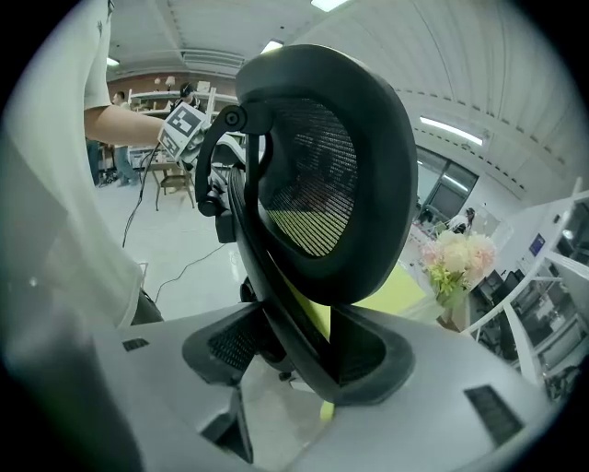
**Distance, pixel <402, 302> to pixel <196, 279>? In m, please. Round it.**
1.4

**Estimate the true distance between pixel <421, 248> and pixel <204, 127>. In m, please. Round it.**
4.6

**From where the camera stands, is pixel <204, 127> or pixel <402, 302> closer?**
pixel <204, 127>

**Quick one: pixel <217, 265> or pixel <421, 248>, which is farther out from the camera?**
pixel <421, 248>

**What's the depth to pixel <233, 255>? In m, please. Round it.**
1.4

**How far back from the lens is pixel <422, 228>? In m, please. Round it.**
3.3

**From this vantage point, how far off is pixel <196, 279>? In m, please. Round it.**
1.1

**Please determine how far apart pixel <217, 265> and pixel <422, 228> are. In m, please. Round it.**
5.0

